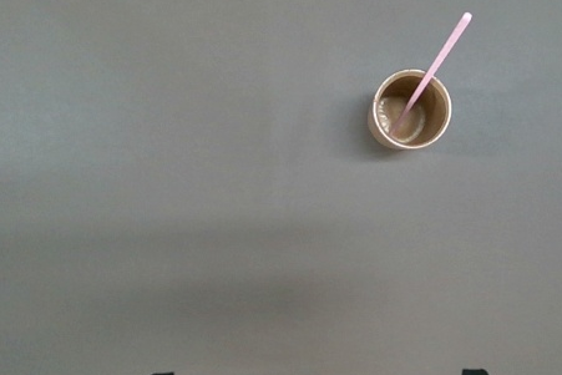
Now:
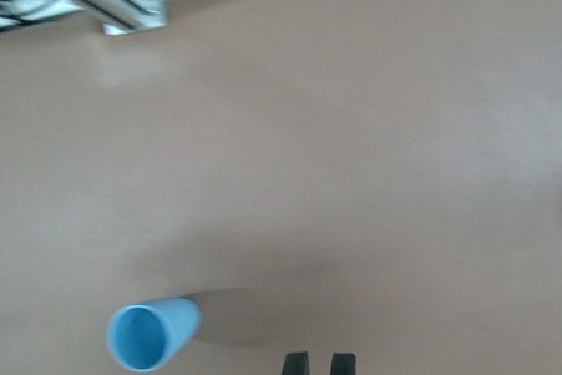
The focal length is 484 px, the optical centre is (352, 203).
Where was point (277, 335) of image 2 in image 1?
[38, 223]
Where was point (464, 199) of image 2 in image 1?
[234, 109]
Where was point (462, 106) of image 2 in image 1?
[242, 15]
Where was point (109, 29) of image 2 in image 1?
out of view
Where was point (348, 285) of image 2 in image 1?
[113, 180]
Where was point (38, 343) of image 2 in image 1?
out of view
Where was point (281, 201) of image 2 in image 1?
[50, 86]
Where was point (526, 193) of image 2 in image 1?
[294, 110]
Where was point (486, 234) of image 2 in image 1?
[252, 145]
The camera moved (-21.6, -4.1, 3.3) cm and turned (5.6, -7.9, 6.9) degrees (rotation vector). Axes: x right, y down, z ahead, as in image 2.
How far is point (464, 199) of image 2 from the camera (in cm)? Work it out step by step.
In image 1: (234, 109)
Lens distortion: small
With the camera's turn undone = (234, 109) rotated by (-5.6, 7.9, -6.9) degrees = (297, 169)
Shift in x = 297 - 464 = -167 px
Pixels from centre = 297 - 352 = -55 px
Depth = (focal length · move right - pixels from centre · move ahead) / shift = (484 · (-21.6) - (-55) · 3.3) / (-167) = (-10454.4 - (-181.5)) / (-167) = -10272.9 / (-167) = 61.5 cm
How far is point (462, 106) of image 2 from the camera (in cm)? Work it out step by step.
In image 1: (242, 15)
Lens distortion: small
With the camera's turn undone = (242, 15) rotated by (-5.6, 7.9, -6.9) degrees = (295, 81)
Shift in x = 295 - 462 = -167 px
Pixels from centre = 295 - 352 = -57 px
Depth = (focal length · move right - pixels from centre · move ahead) / shift = (484 · (-21.6) - (-57) · 3.3) / (-167) = (-10454.4 - (-188.1)) / (-167) = -10266.3 / (-167) = 61.5 cm
